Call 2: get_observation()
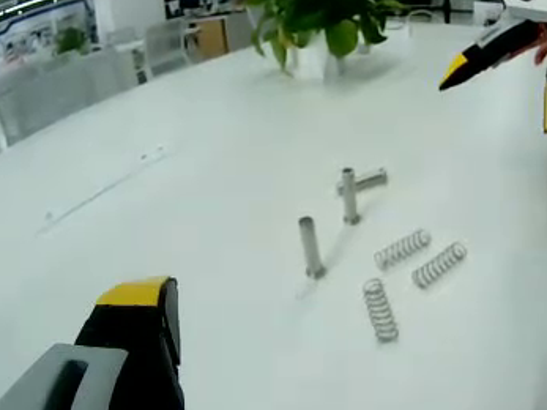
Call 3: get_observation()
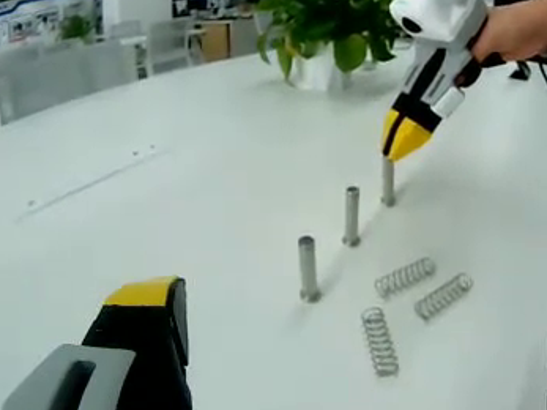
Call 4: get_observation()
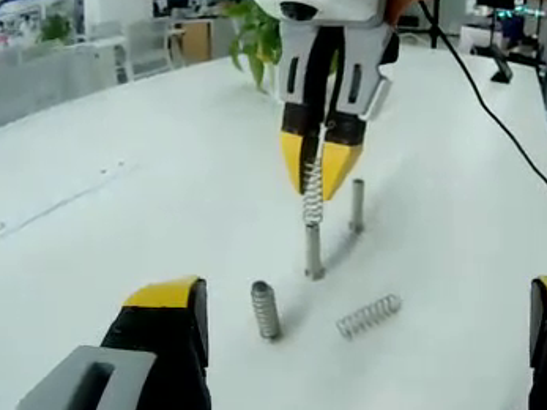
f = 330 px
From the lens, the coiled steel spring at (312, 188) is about 25.0 centimetres away.
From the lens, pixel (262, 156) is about 51.1 centimetres away.
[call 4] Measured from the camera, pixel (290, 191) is 42.4 centimetres away.
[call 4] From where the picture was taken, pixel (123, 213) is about 39.7 centimetres away.
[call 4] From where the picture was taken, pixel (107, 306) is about 27.4 centimetres away.
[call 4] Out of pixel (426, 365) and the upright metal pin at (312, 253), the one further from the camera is the upright metal pin at (312, 253).
